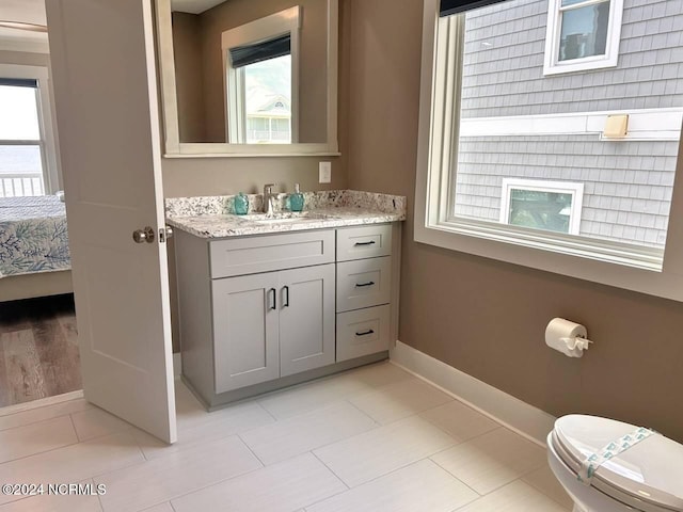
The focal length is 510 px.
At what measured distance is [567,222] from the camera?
2115mm

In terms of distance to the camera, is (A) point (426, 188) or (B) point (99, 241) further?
(A) point (426, 188)

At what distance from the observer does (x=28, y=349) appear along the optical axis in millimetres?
3160

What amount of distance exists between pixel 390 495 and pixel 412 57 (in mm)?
2048

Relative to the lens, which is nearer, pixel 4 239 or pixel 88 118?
pixel 88 118

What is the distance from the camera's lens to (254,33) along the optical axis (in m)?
2.75

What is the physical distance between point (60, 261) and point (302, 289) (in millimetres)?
2335

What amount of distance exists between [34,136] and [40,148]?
0.17 m

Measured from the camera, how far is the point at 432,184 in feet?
8.61

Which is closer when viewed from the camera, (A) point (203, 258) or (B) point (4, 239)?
(A) point (203, 258)

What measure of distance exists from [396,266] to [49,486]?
188 cm

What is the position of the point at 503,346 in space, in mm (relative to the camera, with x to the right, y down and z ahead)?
(747, 417, 2365)

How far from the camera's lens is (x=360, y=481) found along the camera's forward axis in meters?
1.95

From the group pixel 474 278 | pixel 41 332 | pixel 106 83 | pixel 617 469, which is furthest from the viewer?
pixel 41 332

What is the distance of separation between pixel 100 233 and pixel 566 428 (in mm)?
1945

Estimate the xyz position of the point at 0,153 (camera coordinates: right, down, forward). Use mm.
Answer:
(-4271, -1290, 6410)

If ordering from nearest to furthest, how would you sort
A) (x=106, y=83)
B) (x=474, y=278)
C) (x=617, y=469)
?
(x=617, y=469) < (x=106, y=83) < (x=474, y=278)

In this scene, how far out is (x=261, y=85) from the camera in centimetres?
283

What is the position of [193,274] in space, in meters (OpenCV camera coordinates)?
(-0.71, 0.09, 2.46)

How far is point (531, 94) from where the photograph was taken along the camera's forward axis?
220cm

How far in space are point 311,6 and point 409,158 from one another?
103cm

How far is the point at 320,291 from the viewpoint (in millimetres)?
2627

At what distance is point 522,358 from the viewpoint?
2.28m
